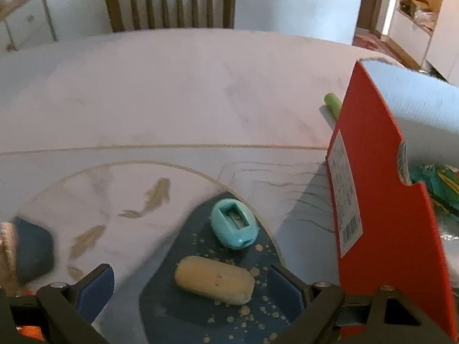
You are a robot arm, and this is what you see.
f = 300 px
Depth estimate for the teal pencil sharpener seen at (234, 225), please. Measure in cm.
Roughly 20.5 cm.
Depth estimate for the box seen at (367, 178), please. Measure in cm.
Roughly 16.4 cm.
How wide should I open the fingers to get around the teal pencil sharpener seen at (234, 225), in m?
Roughly 0.029 m.
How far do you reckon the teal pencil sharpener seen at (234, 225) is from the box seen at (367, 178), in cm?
Roughly 9.6 cm.
